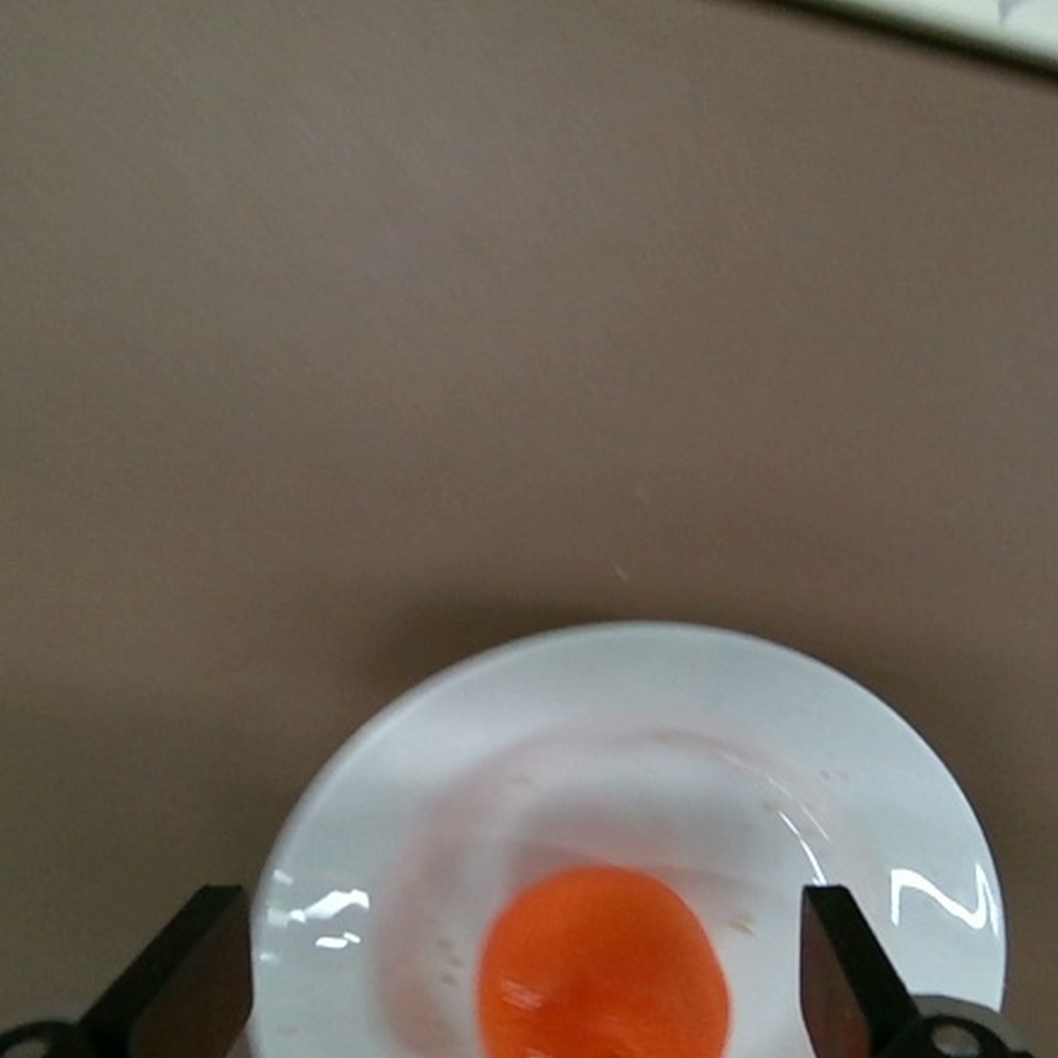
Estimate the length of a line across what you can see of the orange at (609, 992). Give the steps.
Actual span ≈ 7.0 cm
Edge pixels: (478, 992), (729, 992)
Apparent span = 729 - 478 = 251 px
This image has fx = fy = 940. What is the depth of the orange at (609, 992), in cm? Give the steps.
Depth = focal length · actual span / apparent span = 940 · 7.0 / 251 = 26.2 cm
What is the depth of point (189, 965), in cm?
12.8
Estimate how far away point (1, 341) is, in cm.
26.3
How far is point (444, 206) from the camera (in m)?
0.265
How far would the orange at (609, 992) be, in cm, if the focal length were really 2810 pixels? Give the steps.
Depth = focal length · actual span / apparent span = 2810 · 7.0 / 251 = 78.4 cm
